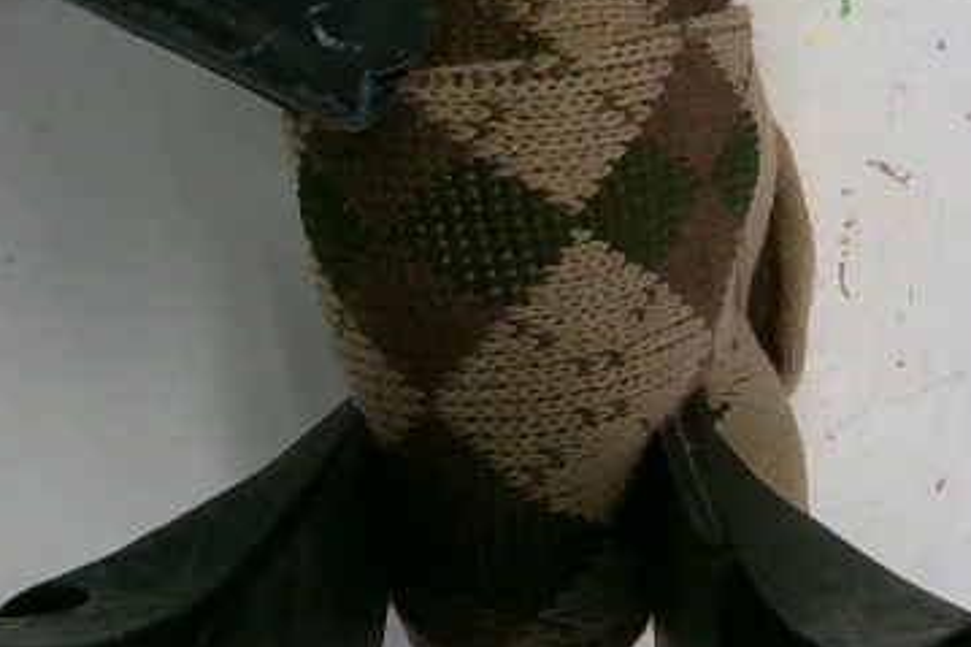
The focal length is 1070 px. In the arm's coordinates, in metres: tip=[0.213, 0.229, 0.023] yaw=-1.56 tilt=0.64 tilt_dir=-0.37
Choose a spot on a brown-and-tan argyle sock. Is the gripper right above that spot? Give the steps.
Brown-and-tan argyle sock: pixel (566, 244)
Spot straight below the gripper: (522, 411)
Offset right in the image ≈ -0.004 m
Offset up in the image ≈ 0.033 m
Image right, in the arm's axes = (cos(yaw), sin(yaw)) = (cos(-1.56), sin(-1.56)) = (0.011, -1.000)
Image up, in the arm's axes = (-sin(yaw), cos(yaw)) = (1.000, 0.011)
Move = offset right * image right + offset up * image up = -0.004 * (0.011, -1.000) + 0.033 * (1.000, 0.011) = (0.033, 0.004) m
Goal = tip + move = (0.213, 0.229) + (0.033, 0.004) = (0.246, 0.233) m
Distance to move = sqrt(0.033^2 + 0.004^2) = 0.033 m
Lined up (within 0.02 m)? 0.033 >= 0.02, so no
